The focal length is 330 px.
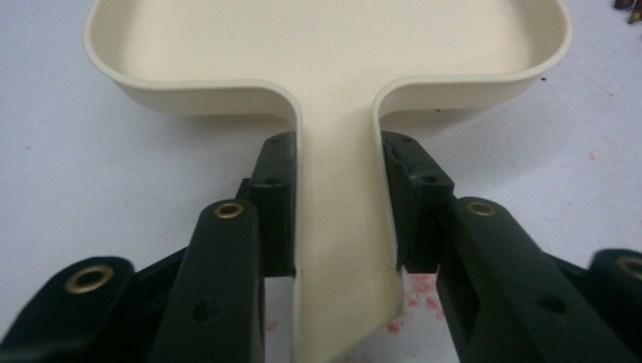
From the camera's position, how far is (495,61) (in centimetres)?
12.6

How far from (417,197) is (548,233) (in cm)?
9.0

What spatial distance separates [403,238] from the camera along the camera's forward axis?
0.269 feet

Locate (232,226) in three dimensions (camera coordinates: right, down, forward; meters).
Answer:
(-0.018, 0.009, 0.067)

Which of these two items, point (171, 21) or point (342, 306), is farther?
point (171, 21)

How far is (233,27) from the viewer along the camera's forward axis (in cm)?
13.1

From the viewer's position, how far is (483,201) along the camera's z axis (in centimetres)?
7.5

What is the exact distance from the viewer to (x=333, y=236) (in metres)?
0.099

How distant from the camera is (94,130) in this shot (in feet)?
0.539

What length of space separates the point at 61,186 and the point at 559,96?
0.791 ft

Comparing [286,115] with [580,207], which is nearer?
[286,115]

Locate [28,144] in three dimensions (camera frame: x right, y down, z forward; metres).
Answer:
(-0.146, -0.019, 0.163)

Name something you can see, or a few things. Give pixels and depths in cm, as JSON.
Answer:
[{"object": "dustpan", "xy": [333, 91], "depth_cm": 12.0}]

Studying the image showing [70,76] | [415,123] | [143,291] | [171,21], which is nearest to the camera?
[143,291]

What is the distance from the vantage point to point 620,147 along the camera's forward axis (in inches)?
5.71

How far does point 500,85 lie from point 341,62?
5.5 centimetres

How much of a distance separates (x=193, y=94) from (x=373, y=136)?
2.25 inches

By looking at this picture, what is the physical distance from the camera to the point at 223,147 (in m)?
0.156
